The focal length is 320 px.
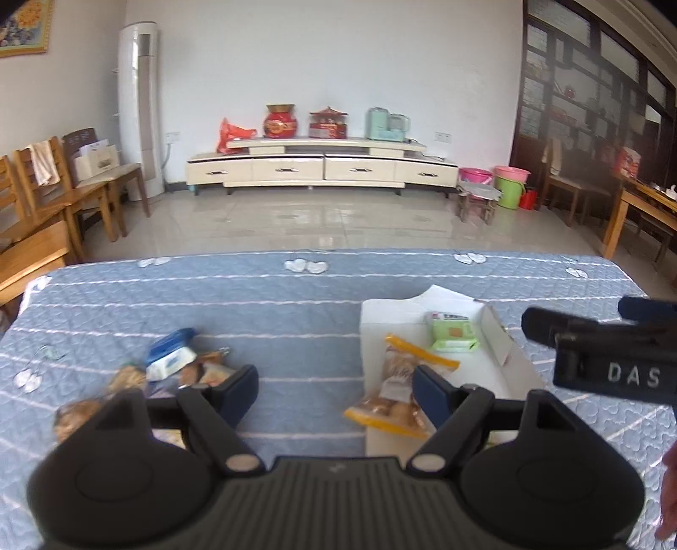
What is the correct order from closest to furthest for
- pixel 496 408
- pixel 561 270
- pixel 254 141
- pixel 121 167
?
pixel 496 408 < pixel 561 270 < pixel 121 167 < pixel 254 141

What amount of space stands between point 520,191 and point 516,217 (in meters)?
0.28

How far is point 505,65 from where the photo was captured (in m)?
1.92

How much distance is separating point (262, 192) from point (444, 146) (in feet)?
5.22

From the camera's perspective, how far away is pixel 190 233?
5.851ft

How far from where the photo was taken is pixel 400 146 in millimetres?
2241

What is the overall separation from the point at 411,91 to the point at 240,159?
147.4 cm

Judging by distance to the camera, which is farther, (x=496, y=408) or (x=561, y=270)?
(x=561, y=270)

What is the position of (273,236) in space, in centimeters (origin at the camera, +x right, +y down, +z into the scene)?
(-36.7, -34.9, 179.0)

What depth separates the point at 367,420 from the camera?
24.4 cm

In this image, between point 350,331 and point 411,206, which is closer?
point 350,331

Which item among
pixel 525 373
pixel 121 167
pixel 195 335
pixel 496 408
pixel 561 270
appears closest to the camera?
pixel 496 408

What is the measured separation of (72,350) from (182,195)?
8.182ft

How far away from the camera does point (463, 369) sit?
12.25 inches

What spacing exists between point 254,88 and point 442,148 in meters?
1.64

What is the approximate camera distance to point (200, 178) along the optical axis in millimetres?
2258

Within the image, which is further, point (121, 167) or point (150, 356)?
point (121, 167)

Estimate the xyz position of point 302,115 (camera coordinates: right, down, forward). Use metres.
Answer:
(-0.276, -1.445, 2.222)

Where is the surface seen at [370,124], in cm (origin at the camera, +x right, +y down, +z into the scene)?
(25.7, -136.6, 223.3)

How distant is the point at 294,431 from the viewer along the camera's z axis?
0.25 m

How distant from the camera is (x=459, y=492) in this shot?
0.162ft

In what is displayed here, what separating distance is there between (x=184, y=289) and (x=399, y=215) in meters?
1.89

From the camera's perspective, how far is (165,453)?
0.06m
